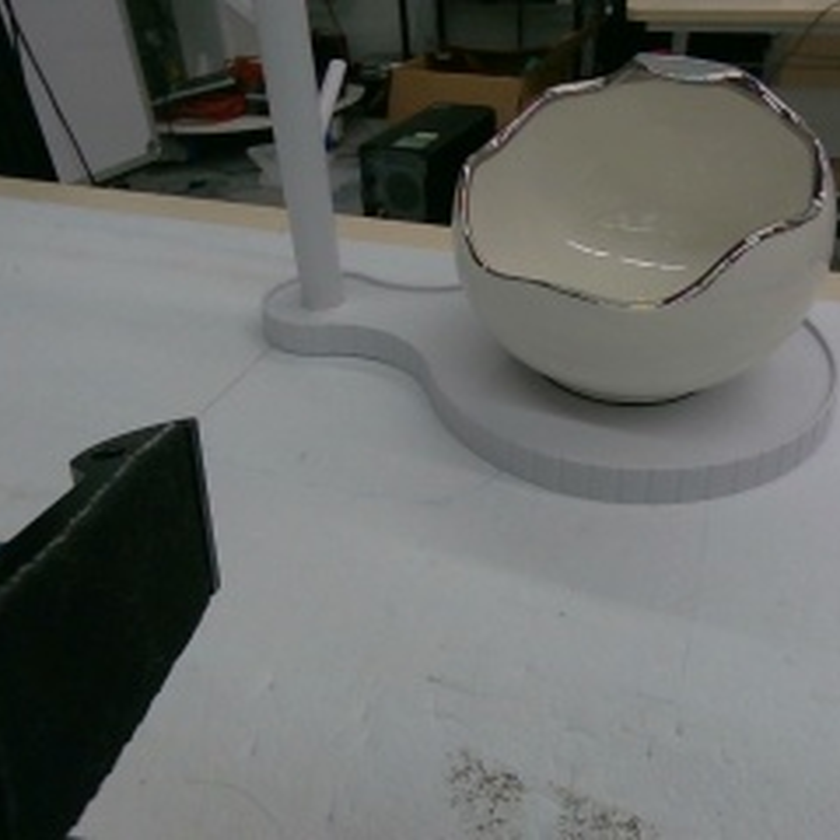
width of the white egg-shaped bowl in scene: 12.4 cm
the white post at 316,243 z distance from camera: 33.7 cm
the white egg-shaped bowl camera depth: 31.5 cm
